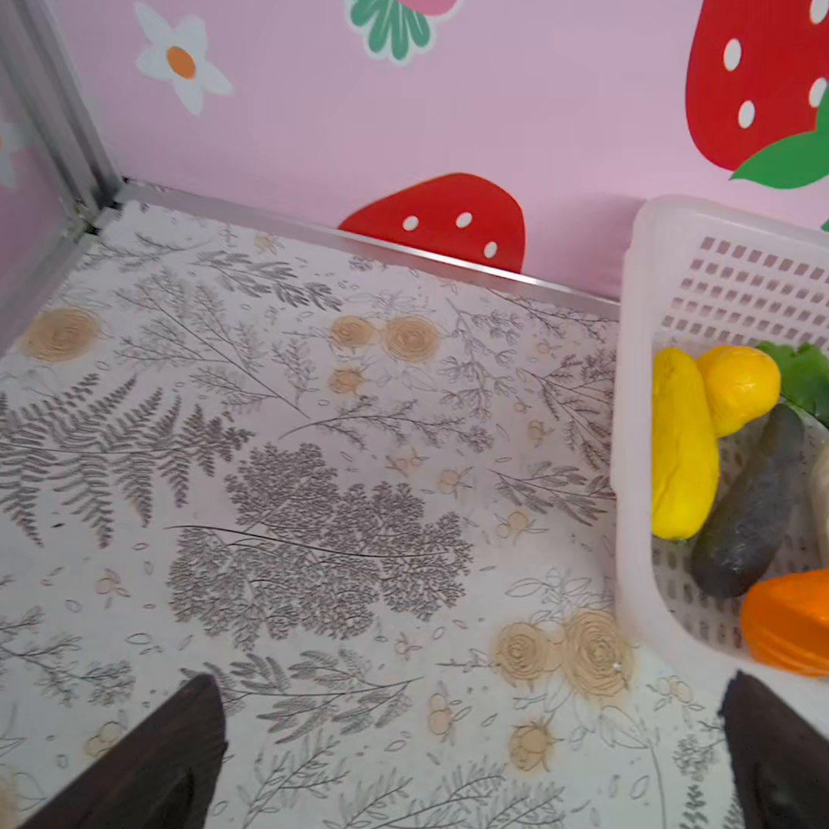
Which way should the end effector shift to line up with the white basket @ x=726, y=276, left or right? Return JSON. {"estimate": "right"}
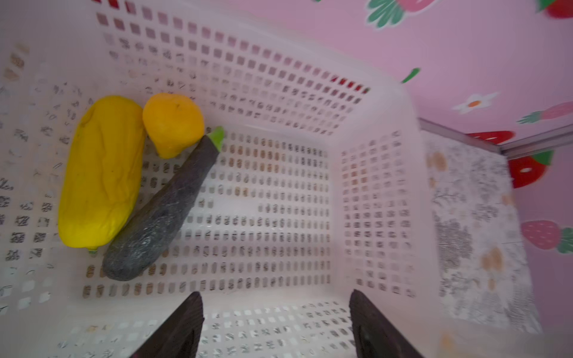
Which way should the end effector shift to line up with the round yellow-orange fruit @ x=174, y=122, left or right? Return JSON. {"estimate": "left"}
